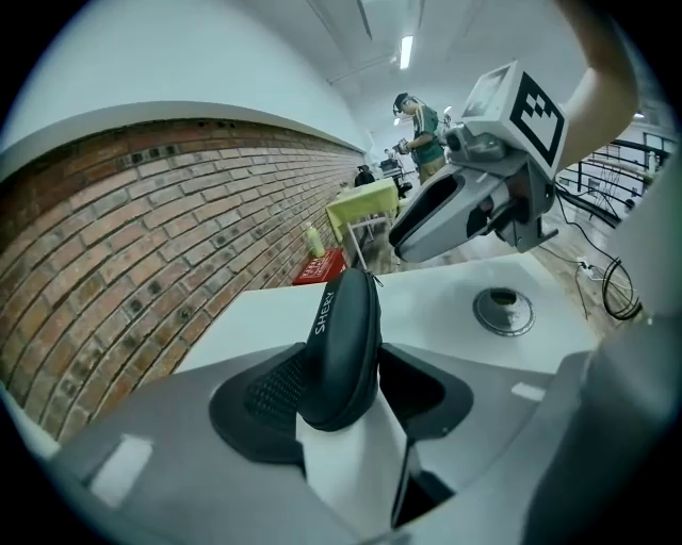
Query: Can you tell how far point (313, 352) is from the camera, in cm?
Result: 11.0 cm.
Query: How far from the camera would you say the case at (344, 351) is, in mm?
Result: 105 mm.
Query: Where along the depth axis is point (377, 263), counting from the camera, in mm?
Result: 1680 mm.
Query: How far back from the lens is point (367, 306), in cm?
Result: 12.9 cm.
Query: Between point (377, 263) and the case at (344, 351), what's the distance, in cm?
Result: 162.0 cm.
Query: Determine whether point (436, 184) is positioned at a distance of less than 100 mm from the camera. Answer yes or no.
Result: No.
